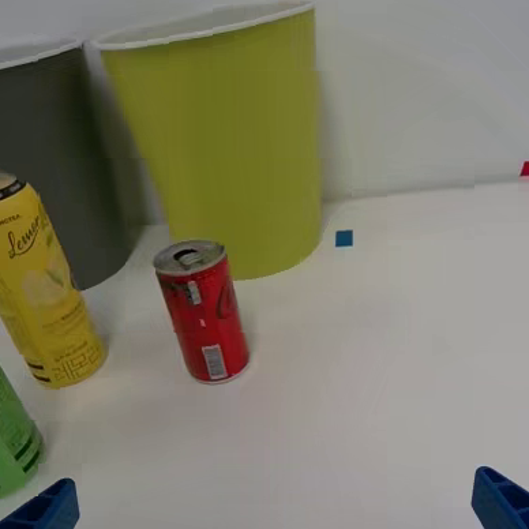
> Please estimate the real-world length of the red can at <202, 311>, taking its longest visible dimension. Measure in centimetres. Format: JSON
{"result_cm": 11}
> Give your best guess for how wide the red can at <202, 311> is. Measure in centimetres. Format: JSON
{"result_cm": 5}
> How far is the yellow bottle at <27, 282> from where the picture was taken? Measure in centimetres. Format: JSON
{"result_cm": 39}
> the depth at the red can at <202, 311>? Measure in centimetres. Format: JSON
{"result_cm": 38}
